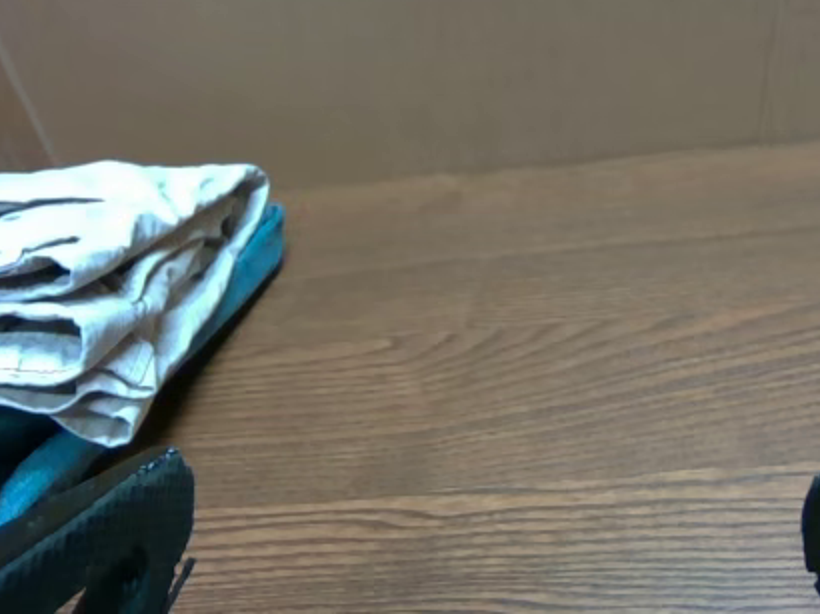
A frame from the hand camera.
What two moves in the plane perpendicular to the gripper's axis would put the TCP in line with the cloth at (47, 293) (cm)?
19.3 to the left, 6.2 down
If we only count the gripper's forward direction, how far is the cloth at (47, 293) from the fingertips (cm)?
16.6
